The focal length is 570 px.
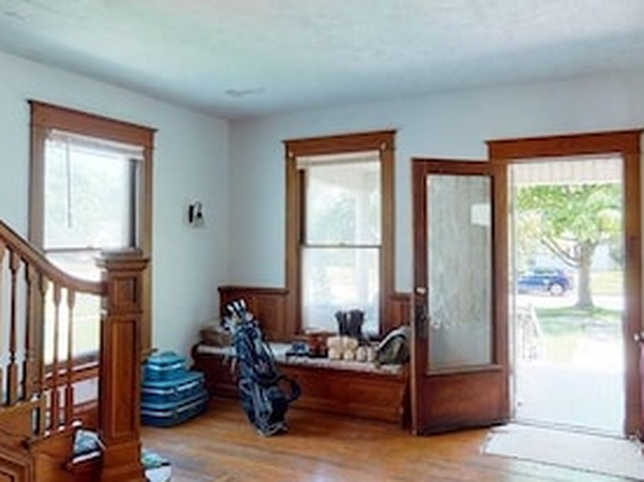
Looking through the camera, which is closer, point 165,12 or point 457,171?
point 165,12

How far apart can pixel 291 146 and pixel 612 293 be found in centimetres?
551

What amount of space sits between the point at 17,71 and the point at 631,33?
4.01 meters

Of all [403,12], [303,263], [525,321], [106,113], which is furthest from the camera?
[525,321]

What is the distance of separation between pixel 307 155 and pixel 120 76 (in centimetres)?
182

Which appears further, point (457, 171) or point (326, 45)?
point (457, 171)

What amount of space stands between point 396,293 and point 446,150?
4.29 feet

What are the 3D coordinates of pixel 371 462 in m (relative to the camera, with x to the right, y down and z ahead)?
(0.32, 1.43, 3.74)

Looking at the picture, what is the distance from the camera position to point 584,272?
8262 mm

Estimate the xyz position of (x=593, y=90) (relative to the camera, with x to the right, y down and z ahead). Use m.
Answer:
(2.09, -1.17, 4.29)

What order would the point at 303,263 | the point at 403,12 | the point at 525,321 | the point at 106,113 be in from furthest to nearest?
the point at 525,321 → the point at 303,263 → the point at 106,113 → the point at 403,12

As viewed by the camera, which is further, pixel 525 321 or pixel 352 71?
pixel 525 321

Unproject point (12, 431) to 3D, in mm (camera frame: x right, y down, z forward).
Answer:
(-1424, 875, 2669)

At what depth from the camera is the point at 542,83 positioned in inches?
175

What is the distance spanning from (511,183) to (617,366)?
305 cm

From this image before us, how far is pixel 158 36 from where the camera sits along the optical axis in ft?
11.3

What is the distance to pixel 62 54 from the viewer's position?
3844 mm

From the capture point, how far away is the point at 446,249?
14.7 ft

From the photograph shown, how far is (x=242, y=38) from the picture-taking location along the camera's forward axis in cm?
349

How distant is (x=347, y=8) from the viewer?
3028 mm

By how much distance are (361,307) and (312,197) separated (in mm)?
1154

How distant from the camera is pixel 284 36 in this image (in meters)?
3.45

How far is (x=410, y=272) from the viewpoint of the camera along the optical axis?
16.0ft
